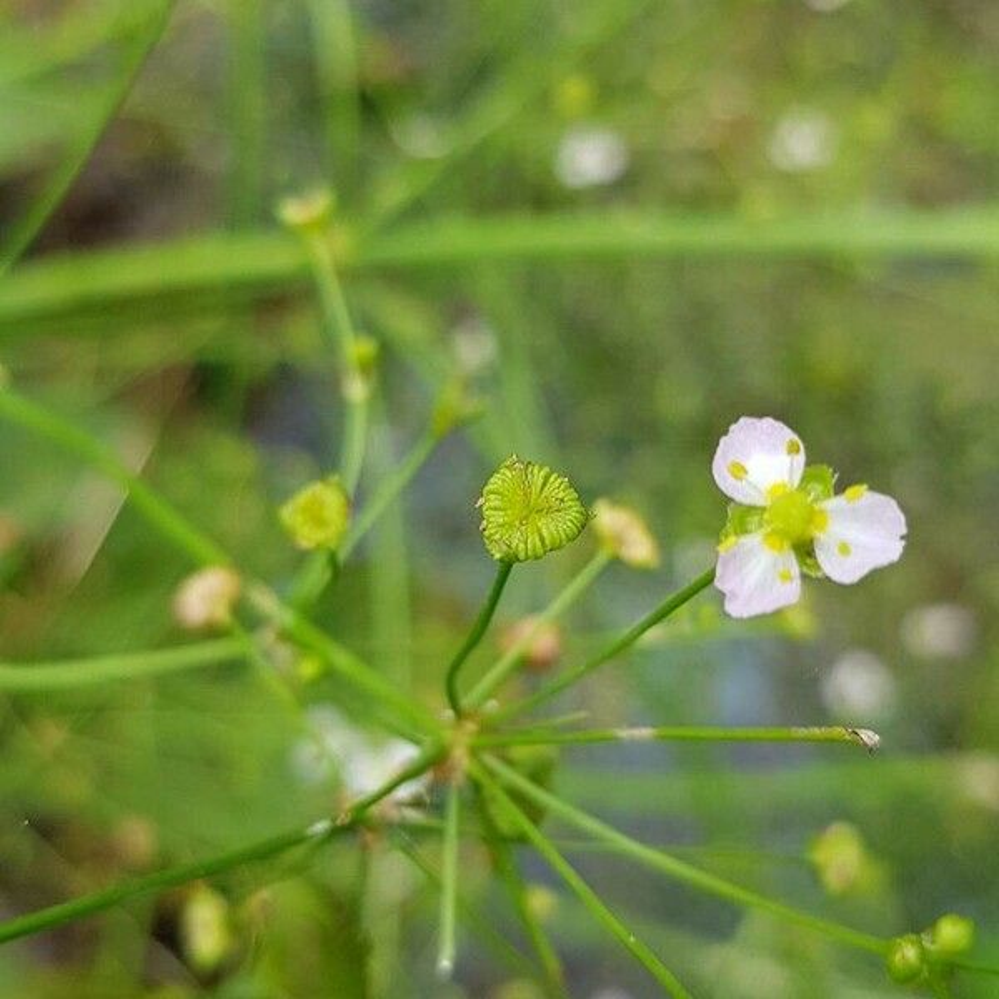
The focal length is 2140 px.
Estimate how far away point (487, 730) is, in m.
0.12
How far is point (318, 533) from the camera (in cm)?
12.0
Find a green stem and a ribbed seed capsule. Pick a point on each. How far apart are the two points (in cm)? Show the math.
Green stem: pixel (680, 866), depth ≈ 11.3 cm
Ribbed seed capsule: pixel (528, 511), depth ≈ 9.9 cm
Difference in the image plane ≈ 2.0 cm
Depth difference = 11.3 − 9.9 = 1.4 cm
Distance = √(difference in the image plane² + depth difference²) = √(2.0² + 1.4²) = 2.4 cm
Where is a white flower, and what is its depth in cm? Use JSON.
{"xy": [793, 520], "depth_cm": 10.9}
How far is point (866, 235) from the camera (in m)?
0.17
